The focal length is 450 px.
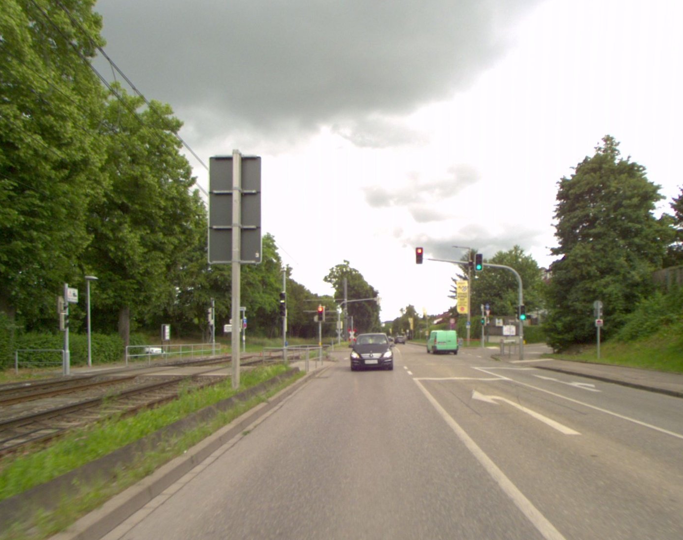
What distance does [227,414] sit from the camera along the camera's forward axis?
24.2ft

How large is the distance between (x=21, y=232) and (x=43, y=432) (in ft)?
35.4

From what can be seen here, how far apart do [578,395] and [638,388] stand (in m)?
2.24

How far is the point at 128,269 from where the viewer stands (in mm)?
24516

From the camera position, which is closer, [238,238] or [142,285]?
[238,238]

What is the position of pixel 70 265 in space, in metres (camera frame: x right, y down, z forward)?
(-12.06, -0.04, 21.00)

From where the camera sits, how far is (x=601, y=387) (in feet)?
43.0

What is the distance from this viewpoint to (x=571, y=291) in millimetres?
25509

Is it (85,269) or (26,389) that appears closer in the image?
(26,389)

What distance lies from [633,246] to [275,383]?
21.5 meters

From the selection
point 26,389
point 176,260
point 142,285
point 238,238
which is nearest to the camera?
point 238,238

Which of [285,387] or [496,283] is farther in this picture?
[496,283]

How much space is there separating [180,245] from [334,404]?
20914mm

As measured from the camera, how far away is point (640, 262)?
2343 centimetres

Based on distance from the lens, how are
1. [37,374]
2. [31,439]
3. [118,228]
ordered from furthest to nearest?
[118,228] → [37,374] → [31,439]

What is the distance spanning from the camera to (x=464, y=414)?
8186 mm

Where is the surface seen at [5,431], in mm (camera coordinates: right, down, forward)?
(-5597, 2737, 7515)

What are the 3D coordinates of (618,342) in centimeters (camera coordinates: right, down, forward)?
(1383, 359, 2112)

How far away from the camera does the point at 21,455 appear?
262 inches

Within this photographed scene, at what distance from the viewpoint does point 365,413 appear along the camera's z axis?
886 cm

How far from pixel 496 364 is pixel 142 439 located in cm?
2074

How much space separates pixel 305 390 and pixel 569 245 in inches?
835

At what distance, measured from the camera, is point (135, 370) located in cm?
1986
